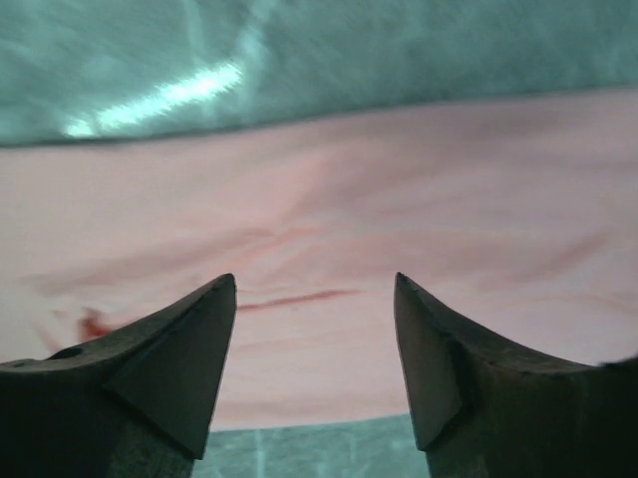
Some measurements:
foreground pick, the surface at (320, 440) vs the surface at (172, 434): The surface at (172, 434)
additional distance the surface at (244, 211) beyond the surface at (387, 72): 0.032 meters
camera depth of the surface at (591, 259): 0.240 meters
